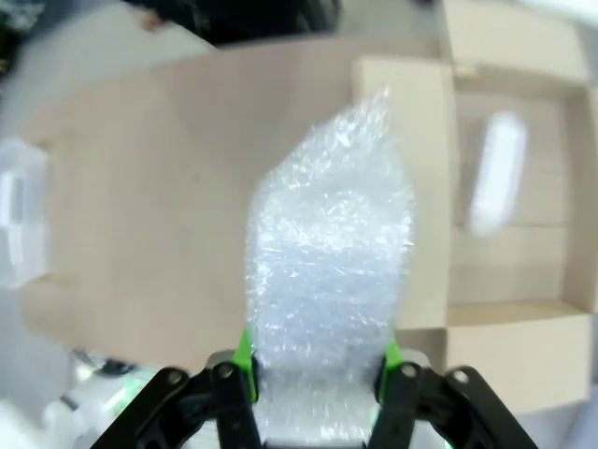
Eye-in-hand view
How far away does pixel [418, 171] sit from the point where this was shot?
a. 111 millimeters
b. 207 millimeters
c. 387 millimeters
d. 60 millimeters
c

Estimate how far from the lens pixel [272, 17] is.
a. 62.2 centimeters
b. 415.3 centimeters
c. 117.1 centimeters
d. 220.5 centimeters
a

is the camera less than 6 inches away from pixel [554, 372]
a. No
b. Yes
a

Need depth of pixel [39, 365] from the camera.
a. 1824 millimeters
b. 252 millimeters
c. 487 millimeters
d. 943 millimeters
a

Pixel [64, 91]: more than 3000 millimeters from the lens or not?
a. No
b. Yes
a

